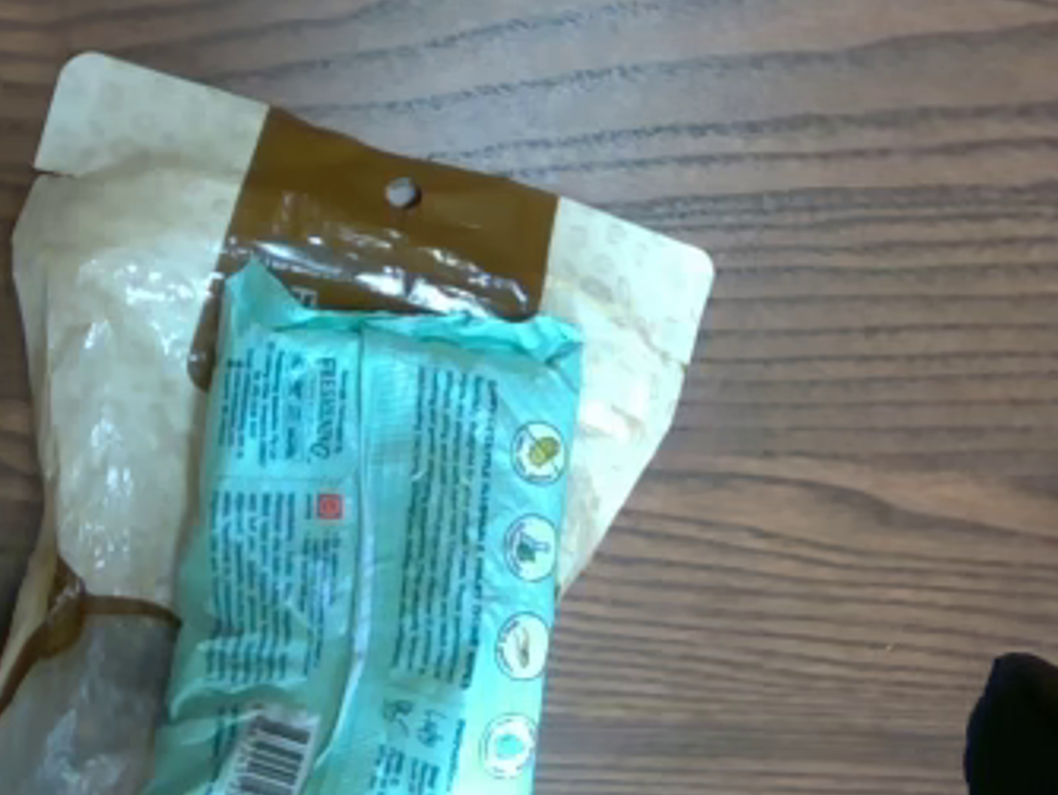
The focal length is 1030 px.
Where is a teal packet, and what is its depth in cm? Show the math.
Position in the image: (343, 774)
Endpoints: (179, 582), (550, 624)
Size in pixels = √((550 - 179)² + (624 - 582)²) = 373 px
True size ≈ 7.3 cm
Distance from the camera = focal length · true size / size in pixels = 1030 · 7.3 / 373 = 20.2 cm
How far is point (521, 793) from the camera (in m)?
0.199
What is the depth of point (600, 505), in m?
0.247
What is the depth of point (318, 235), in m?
0.217
